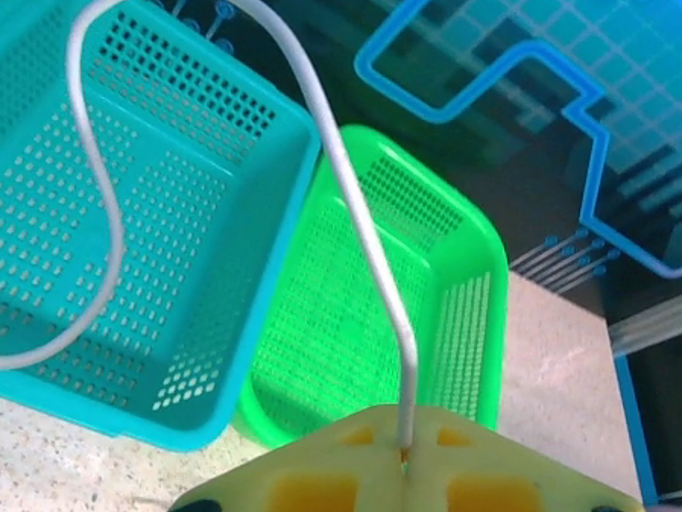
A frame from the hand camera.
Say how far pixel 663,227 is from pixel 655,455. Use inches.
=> Estimated: 14.2 inches.
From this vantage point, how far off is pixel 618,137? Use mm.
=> The depth is 648 millimetres.
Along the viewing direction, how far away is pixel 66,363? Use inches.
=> It's 18.4 inches away.
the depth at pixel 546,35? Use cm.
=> Pixel 546,35 sits about 55.4 centimetres away.
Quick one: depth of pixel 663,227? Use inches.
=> That's 30.0 inches.
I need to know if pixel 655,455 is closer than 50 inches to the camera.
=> Yes.
